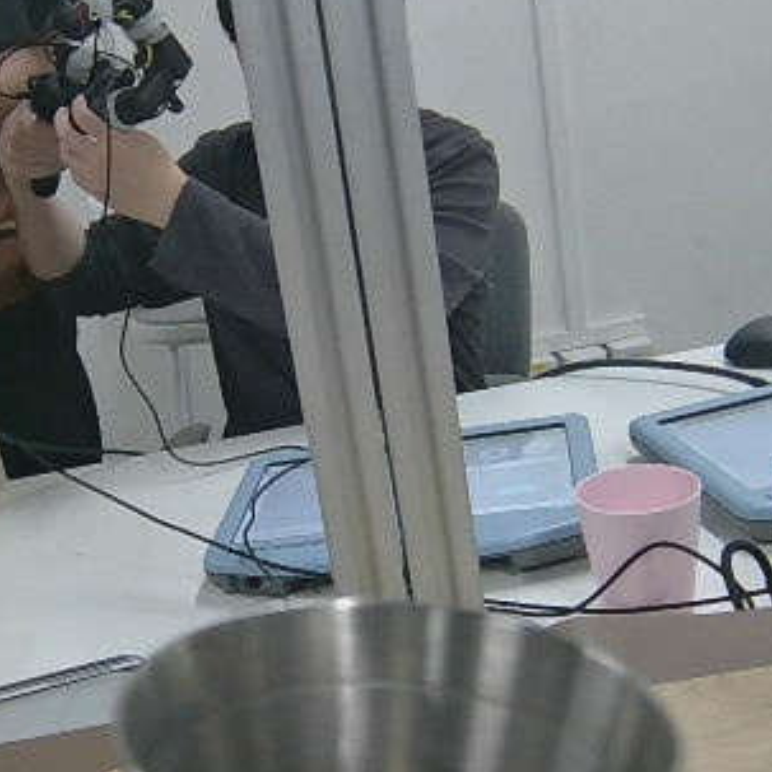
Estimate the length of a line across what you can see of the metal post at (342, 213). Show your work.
Physical size ≈ 6.2 cm
Edge pixels: (274, 225), (435, 197)
Size in the image = √((435 − 274)² + (225 − 197)²) = 163 px
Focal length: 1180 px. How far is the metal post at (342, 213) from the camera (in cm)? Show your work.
Depth = focal length × physical size ÷ size in the image = 1180 × 6.2 ÷ 163 = 44.9 cm
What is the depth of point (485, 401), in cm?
118.6
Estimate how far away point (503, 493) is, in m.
0.894
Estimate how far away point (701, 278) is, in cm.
243.3
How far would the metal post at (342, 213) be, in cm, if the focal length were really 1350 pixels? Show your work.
Depth = focal length × physical size ÷ size in the image = 1350 × 6.2 ÷ 163 = 51.3 cm
